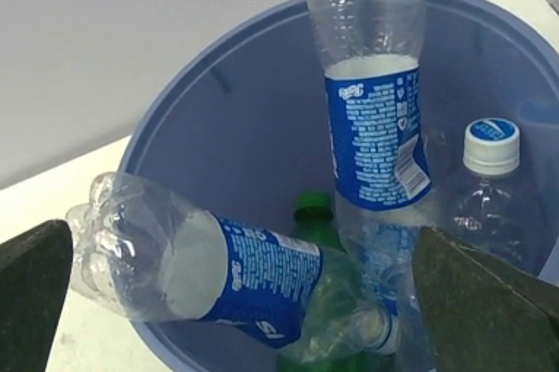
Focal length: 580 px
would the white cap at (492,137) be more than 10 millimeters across yes
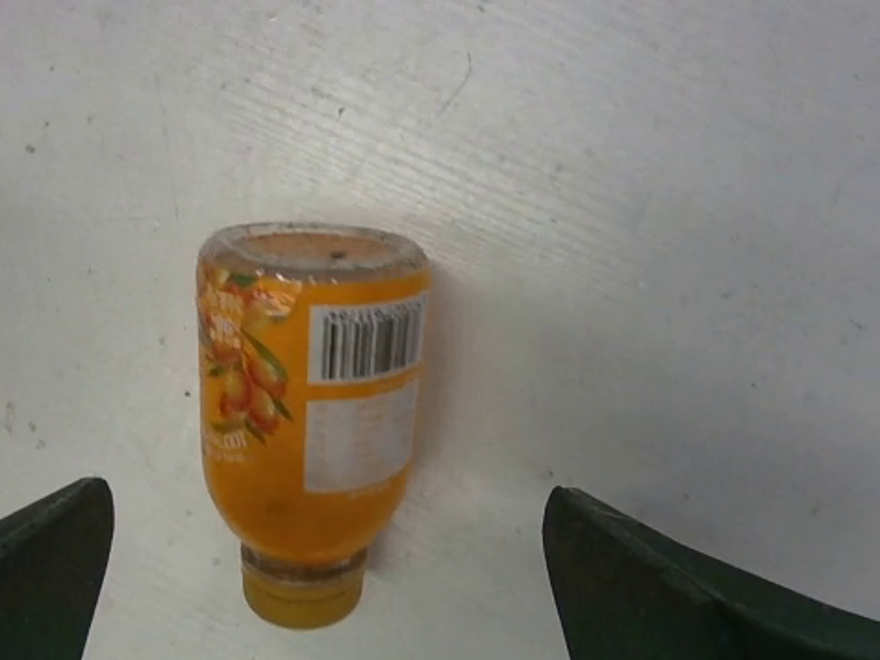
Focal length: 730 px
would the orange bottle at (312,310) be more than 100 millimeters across no
